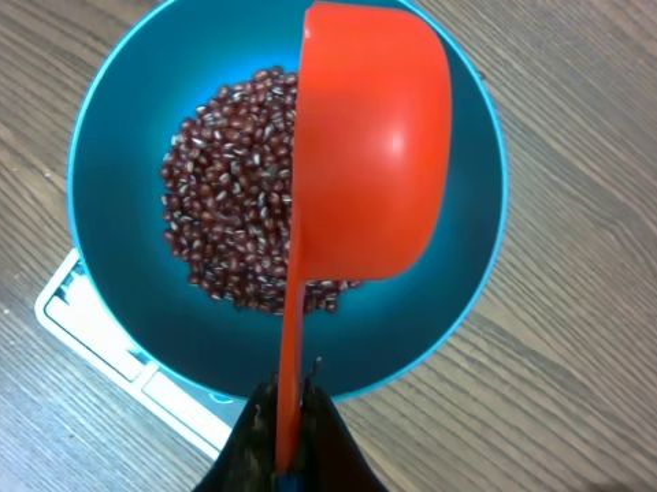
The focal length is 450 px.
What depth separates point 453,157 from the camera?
19.9cm

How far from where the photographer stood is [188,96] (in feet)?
0.689

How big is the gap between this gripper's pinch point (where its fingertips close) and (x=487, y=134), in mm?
127

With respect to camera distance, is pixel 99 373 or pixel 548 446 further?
pixel 548 446

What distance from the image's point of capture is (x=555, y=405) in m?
0.288

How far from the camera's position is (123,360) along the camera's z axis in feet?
0.820

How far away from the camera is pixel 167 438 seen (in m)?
0.270

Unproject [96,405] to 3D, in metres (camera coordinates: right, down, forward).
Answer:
(-0.144, 0.099, 0.266)

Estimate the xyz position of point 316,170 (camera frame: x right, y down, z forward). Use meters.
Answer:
(-0.003, -0.016, 0.092)

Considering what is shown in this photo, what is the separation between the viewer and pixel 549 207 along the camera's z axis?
0.282 m

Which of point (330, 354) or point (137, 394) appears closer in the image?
point (330, 354)

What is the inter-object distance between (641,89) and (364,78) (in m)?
0.272

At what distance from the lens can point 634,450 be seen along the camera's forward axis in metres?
0.294

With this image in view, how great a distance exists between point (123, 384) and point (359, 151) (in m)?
0.227

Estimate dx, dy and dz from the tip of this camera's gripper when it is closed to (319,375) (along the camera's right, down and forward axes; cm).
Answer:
(0.2, 2.0, 9.2)

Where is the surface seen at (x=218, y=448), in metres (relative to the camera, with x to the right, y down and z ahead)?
(-0.065, 0.119, 0.257)

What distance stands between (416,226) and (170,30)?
0.444 feet

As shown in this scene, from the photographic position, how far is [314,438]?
6.9 cm

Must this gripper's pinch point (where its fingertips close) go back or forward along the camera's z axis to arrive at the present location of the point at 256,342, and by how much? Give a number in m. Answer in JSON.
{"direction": "forward", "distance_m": 0.114}

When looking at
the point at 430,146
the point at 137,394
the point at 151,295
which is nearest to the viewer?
the point at 430,146

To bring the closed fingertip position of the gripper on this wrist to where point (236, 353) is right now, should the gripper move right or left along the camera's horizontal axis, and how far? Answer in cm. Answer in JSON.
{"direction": "left", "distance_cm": 3.5}

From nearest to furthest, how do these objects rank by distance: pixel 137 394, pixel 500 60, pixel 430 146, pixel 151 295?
pixel 430 146 → pixel 151 295 → pixel 137 394 → pixel 500 60

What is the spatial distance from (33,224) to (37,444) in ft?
0.451

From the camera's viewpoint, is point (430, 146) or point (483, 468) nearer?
point (430, 146)

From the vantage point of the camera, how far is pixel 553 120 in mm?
280

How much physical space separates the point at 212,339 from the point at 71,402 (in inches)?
5.38

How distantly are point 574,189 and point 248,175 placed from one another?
20.2 cm
